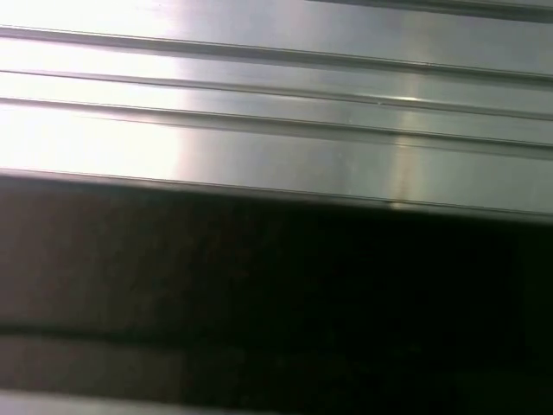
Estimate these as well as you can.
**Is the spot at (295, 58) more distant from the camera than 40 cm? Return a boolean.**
False

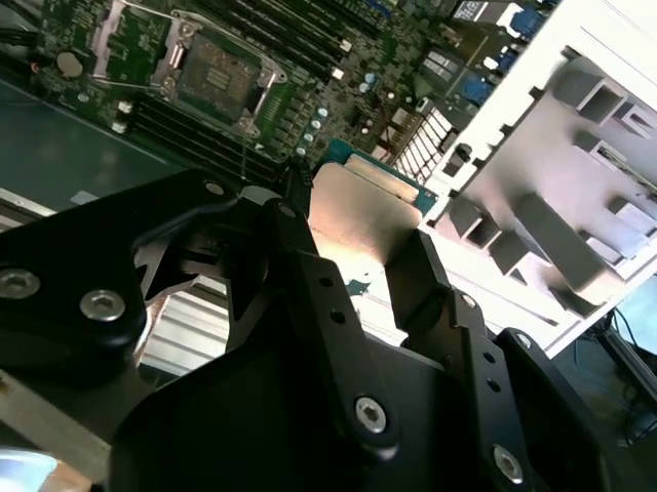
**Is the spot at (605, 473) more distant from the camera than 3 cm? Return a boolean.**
True

